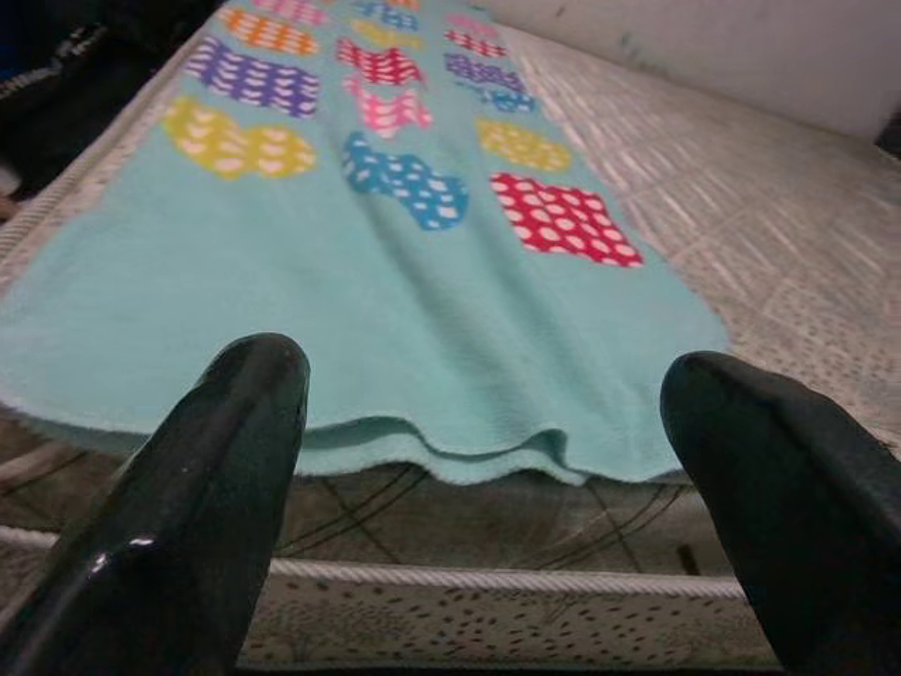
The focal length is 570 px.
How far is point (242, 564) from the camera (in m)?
0.071
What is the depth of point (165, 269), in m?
0.313
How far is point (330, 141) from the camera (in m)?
0.514
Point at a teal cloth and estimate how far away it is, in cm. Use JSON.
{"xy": [476, 358], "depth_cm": 33.4}
